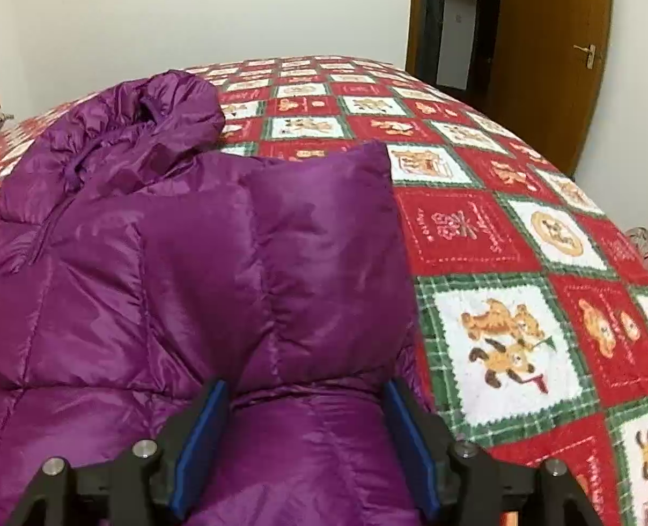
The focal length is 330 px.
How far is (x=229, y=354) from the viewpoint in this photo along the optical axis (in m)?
0.104

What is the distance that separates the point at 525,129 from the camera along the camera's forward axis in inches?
66.49

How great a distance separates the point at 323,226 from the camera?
11.3 centimetres

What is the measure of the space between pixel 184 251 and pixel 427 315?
4.34 inches

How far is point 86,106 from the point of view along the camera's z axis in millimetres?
285

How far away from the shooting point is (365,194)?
124mm

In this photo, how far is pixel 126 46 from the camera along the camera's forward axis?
1257 millimetres

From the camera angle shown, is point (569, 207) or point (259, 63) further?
point (259, 63)

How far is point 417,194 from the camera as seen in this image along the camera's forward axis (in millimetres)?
228

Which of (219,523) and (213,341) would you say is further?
(213,341)

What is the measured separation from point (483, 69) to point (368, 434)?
3.692m

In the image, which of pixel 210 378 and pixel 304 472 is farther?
pixel 210 378

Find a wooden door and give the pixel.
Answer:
(547,43)

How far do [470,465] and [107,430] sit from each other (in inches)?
4.36

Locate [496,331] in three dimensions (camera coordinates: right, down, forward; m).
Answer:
(0.084, 0.030, 0.140)

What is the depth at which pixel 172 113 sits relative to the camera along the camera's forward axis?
28.6 cm

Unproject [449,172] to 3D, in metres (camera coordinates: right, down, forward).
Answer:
(0.108, -0.079, 0.262)
